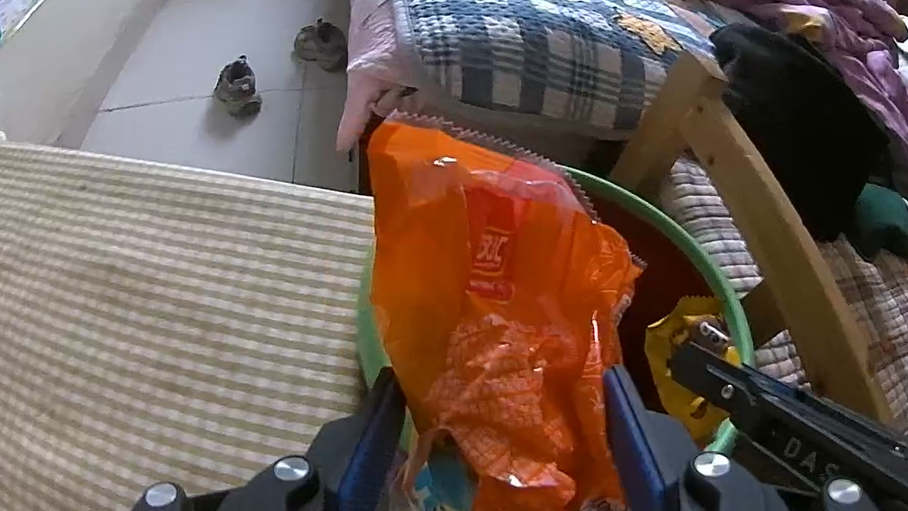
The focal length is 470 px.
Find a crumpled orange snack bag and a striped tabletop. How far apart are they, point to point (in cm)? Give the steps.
Crumpled orange snack bag: at (511, 315), depth ≈ 11.1 cm
Striped tabletop: at (131, 277), depth ≈ 22.5 cm
Gap in the image plane ≈ 23.8 cm
Depth gap = 22.5 − 11.1 = 11.4 cm
Straight-line distance = √(gap in the image plane² + depth gap²) = √(23.8² + 11.4²) = 26.4 cm
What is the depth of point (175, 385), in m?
0.203
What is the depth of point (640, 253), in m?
0.356
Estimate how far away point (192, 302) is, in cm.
23.1
